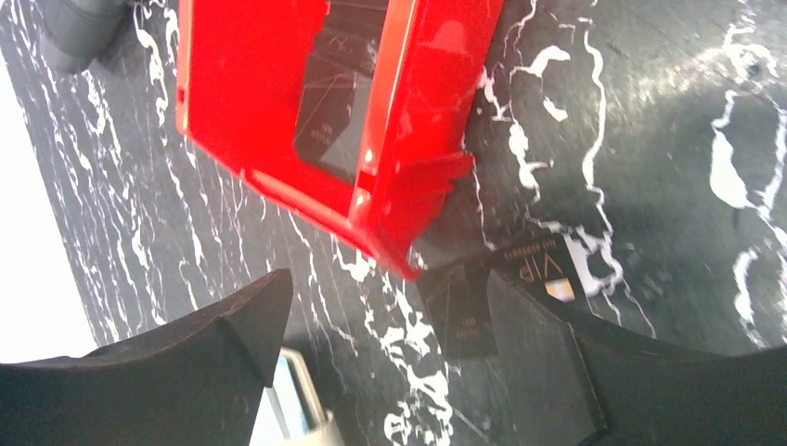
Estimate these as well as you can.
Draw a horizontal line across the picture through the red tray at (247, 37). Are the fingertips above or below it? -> below
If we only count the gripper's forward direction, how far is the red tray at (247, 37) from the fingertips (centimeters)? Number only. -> 11.0
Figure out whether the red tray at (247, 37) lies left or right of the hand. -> left
